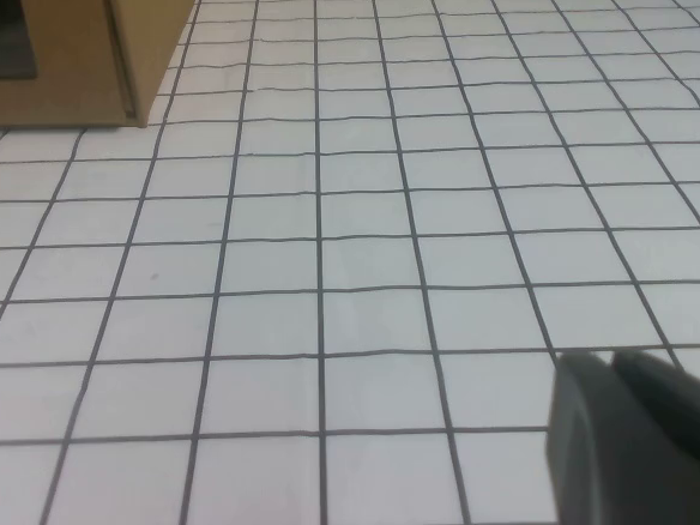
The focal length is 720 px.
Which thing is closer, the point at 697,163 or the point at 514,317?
the point at 514,317

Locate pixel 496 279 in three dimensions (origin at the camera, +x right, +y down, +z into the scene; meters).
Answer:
(0.067, 0.008, 0.335)

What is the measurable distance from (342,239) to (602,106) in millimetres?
205

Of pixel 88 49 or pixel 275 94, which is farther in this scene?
pixel 275 94

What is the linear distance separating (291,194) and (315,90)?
12.1cm

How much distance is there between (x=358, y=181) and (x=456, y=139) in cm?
7.2

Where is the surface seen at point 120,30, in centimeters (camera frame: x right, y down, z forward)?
(-12.8, -13.0, 40.4)

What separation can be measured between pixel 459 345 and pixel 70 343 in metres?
0.166

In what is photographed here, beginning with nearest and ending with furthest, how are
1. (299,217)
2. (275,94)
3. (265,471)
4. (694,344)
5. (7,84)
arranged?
(265,471), (694,344), (299,217), (7,84), (275,94)

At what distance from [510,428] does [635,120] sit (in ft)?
0.827

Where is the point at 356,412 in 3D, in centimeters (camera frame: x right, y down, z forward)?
(0.2, 5.8, 27.7)

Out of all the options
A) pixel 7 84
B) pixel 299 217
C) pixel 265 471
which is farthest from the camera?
pixel 7 84

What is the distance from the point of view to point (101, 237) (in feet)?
1.195

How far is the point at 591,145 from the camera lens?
0.422 metres

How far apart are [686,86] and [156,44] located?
34.2 centimetres

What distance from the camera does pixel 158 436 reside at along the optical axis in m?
0.271

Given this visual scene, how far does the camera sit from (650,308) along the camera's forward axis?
1.048 ft

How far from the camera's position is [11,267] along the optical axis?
347 mm

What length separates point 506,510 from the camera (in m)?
0.246

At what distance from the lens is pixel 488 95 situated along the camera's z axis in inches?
18.55

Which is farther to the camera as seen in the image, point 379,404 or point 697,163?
point 697,163

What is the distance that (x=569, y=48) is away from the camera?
1.710 feet

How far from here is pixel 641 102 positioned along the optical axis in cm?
45.9
